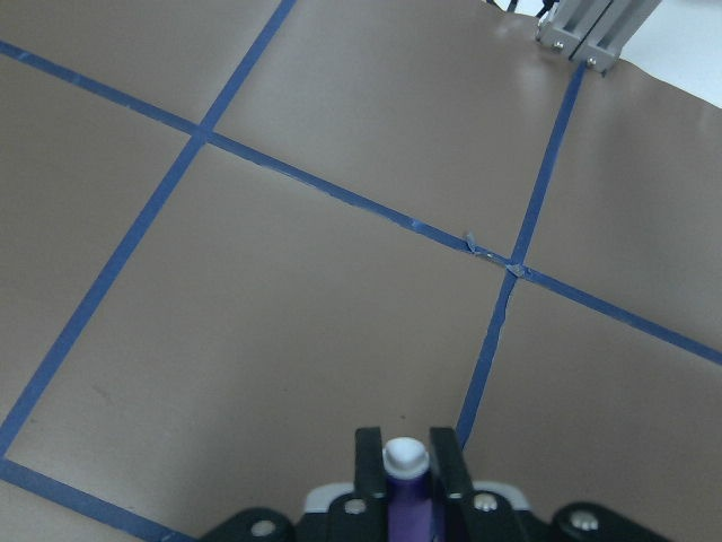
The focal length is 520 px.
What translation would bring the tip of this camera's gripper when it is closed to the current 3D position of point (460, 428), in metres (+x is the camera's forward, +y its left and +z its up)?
(0.172, -0.049, -0.041)

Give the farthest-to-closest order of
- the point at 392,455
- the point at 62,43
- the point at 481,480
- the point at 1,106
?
the point at 62,43, the point at 1,106, the point at 481,480, the point at 392,455

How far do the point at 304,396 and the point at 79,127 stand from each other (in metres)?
0.242

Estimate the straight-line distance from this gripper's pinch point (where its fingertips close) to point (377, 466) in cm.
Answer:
3.4

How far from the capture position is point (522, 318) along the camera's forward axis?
0.366 meters

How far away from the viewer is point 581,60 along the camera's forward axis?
0.453m

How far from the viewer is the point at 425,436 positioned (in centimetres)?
32.7

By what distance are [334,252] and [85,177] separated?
174 mm

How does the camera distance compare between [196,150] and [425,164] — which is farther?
[425,164]

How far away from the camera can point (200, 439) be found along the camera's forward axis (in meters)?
0.305

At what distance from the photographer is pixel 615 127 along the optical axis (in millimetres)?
441

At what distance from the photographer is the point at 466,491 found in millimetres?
118

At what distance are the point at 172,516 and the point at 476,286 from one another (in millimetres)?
238

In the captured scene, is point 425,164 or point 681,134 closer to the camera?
point 425,164

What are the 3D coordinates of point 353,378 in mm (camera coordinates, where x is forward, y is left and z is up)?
(332, 7, -67)

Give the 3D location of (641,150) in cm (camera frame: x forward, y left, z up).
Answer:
(43.7, -23.2, 10.2)

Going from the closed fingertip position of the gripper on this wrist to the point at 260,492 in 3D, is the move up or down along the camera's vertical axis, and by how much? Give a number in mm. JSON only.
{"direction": "down", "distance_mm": 69}

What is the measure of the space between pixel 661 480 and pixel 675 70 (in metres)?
0.364

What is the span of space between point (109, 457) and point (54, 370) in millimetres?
61

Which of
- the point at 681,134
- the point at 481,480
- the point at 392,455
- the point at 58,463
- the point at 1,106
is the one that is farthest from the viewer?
the point at 681,134

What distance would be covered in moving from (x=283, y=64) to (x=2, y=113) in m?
0.199

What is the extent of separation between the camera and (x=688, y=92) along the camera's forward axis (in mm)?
473

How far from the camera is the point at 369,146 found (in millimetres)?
395

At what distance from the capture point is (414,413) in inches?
13.01

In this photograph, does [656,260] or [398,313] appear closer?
[398,313]

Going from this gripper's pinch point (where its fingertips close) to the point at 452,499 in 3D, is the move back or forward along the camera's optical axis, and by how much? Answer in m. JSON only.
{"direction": "back", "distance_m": 0.047}

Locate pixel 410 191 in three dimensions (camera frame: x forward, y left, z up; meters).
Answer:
(0.387, -0.034, 0.060)
